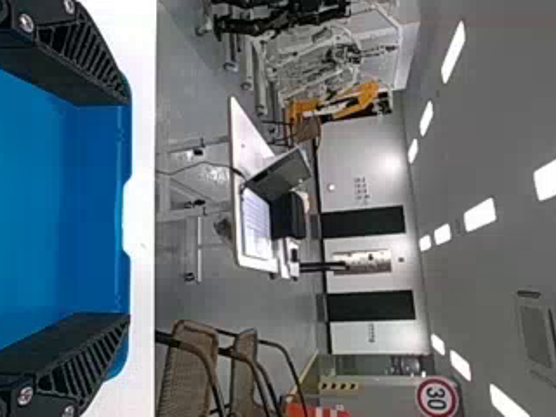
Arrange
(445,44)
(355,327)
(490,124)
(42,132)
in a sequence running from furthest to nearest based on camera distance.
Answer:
1. (355,327)
2. (445,44)
3. (490,124)
4. (42,132)

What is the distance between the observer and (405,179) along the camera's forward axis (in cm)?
789.4

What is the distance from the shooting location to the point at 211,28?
301.5 centimetres

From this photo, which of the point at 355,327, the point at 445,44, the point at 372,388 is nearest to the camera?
the point at 445,44

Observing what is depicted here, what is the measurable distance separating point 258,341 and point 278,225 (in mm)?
882

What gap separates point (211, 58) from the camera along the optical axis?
3246 mm

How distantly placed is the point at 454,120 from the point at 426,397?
3878 mm

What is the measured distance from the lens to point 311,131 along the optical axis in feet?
16.339

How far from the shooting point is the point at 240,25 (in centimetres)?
328.4

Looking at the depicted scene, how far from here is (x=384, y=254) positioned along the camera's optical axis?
805.8 centimetres

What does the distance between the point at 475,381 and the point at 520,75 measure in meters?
4.631

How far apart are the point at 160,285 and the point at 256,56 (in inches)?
136.88

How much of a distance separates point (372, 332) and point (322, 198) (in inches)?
124.99

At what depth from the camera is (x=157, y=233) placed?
2131 millimetres

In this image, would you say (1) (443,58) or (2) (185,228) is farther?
(1) (443,58)

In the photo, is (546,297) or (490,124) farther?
(490,124)

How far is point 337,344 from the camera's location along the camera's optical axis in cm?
848.0

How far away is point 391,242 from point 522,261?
4.049m

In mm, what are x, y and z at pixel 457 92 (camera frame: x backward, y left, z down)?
(-5456, -2575, -1660)

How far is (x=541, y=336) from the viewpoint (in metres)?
3.659

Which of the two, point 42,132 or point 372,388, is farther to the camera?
point 372,388

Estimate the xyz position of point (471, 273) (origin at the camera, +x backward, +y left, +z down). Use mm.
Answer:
(-5671, -2872, 969)

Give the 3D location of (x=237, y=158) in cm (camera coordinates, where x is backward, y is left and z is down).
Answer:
(-129.6, 14.2, -17.1)
